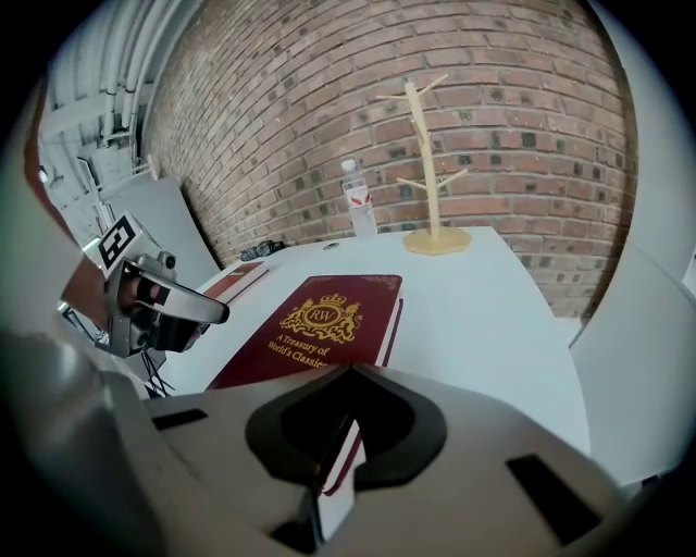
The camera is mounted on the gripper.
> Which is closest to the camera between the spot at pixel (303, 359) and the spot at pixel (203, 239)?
spot at pixel (303, 359)
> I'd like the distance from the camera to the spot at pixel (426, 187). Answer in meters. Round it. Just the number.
0.29
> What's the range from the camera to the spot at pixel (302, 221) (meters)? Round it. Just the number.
0.62
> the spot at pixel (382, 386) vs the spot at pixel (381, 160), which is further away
spot at pixel (381, 160)
